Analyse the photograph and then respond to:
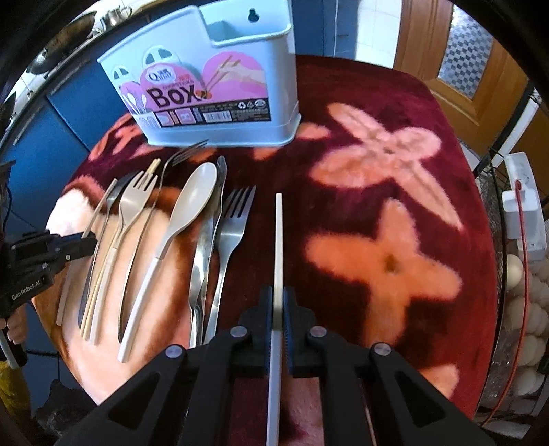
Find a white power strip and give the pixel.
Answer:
[525,213]

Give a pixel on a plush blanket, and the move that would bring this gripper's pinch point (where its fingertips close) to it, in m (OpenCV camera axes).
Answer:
(384,213), offset (0.076, -0.054, 0.005)

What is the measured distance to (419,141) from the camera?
16.8cm

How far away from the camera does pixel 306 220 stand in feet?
0.448

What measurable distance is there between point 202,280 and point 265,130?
0.133m

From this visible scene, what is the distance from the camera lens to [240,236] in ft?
0.433

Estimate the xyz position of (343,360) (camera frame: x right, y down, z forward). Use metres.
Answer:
(0.023, 0.042, 0.061)

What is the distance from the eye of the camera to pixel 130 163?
197mm

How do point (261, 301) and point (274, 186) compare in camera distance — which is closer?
point (261, 301)

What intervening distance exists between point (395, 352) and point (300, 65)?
0.382m

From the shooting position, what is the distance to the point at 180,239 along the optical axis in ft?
0.461

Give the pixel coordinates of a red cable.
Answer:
(525,269)

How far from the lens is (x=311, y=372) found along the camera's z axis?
65 millimetres

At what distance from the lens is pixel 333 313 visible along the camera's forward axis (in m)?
0.111

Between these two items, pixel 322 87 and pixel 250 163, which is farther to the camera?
pixel 322 87

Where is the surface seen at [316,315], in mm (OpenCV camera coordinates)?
(24, 43, 111)

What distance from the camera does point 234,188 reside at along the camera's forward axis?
156mm

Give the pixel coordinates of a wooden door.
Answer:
(456, 58)

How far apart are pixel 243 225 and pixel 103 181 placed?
210 mm

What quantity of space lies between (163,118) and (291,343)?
221 millimetres
